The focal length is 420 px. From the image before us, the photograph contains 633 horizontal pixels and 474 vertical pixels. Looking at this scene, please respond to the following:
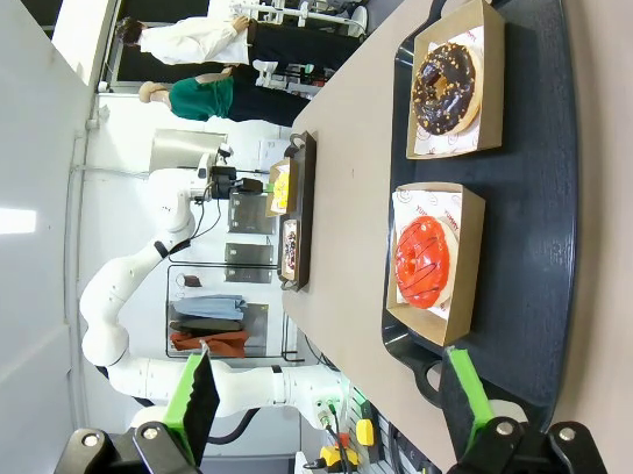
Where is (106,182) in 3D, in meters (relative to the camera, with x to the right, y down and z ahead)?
(-2.307, -0.600, 4.232)

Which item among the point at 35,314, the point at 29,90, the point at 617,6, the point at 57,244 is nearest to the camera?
the point at 617,6

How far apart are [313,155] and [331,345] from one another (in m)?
0.44

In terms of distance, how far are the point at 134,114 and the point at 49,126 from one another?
4.300 feet

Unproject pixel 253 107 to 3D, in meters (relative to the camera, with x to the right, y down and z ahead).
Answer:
(-0.479, -0.977, 3.062)

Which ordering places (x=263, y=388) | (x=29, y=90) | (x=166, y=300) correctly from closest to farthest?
(x=263, y=388) → (x=29, y=90) → (x=166, y=300)

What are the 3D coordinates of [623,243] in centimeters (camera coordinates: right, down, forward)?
(19.3, 0.3, 21.8)

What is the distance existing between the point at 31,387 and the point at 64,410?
901mm

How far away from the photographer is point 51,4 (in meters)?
3.40

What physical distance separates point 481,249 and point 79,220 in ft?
15.39

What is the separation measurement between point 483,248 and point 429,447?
236 millimetres

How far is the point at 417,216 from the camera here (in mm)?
414

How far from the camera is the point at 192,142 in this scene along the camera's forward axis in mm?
4418

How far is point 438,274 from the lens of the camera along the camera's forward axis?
1.226ft

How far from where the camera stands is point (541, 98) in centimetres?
28.7

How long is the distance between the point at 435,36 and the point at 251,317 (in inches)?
169.71

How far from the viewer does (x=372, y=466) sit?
0.88 metres

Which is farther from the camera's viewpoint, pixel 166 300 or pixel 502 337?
pixel 166 300

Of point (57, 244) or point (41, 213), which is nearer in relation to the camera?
point (41, 213)

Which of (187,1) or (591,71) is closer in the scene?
(591,71)

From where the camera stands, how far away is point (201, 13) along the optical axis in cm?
401.9

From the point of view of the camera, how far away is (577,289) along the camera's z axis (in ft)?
0.83

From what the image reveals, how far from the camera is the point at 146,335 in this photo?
13.996 feet
